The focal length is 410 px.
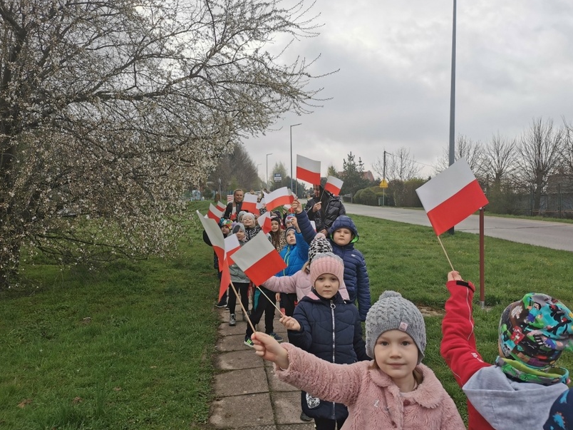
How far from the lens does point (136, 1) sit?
6.91 meters

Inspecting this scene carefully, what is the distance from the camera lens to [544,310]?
1.45 meters

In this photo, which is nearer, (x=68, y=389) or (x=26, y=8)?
(x=68, y=389)

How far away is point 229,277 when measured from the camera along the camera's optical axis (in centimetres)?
318

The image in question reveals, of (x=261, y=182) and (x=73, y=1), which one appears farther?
(x=261, y=182)

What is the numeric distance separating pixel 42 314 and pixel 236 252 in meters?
4.35

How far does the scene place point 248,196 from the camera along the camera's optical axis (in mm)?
8872

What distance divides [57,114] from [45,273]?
152 inches

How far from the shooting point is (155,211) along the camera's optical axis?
24.4 feet

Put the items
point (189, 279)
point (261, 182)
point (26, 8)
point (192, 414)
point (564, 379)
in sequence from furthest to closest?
point (261, 182), point (189, 279), point (26, 8), point (192, 414), point (564, 379)

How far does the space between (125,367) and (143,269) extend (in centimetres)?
552

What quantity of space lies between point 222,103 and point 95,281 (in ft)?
14.2

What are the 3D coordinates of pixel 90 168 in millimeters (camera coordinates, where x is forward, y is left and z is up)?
(6346, 3025, 712)

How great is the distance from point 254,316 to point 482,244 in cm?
305

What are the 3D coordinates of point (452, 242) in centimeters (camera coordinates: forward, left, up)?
(1252, -506, -83)

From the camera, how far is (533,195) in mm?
25717

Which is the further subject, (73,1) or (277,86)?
(277,86)

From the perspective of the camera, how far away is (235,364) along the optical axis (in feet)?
15.1

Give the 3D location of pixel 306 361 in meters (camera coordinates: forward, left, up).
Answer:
(1.70, -0.08, -0.61)

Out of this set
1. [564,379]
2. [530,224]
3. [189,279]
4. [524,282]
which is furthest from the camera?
[530,224]

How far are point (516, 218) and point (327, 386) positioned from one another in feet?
81.0

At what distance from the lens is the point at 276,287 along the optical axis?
412 cm

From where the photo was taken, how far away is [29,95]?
618 cm
